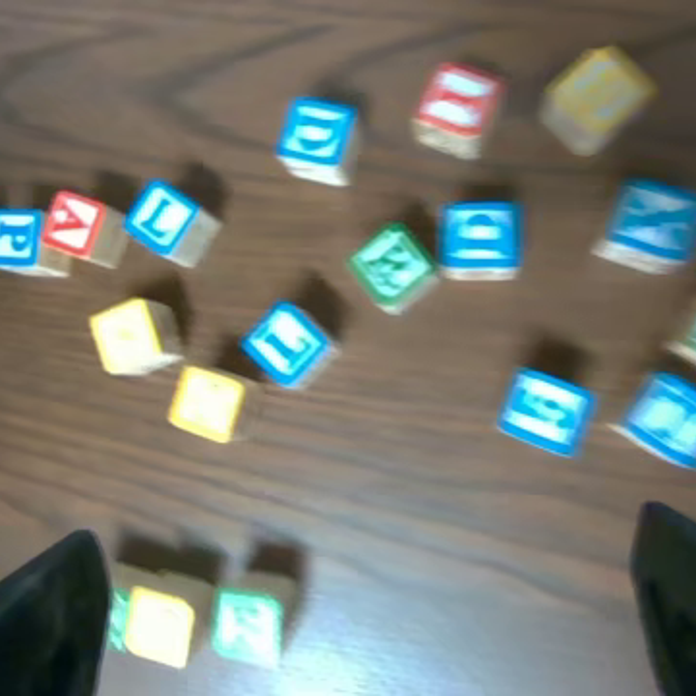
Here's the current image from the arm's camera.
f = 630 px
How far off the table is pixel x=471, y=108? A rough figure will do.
It's 3 centimeters up.
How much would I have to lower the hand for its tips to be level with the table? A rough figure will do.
The tips are 22 centimeters up.
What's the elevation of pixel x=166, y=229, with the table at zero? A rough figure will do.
It's 3 centimeters up.
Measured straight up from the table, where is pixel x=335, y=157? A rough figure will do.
It's 3 centimeters up.
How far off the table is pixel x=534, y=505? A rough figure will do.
Its height is 0 centimeters.
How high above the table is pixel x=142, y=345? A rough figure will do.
Its height is 3 centimeters.
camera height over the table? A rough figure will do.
The camera is at 32 centimeters.
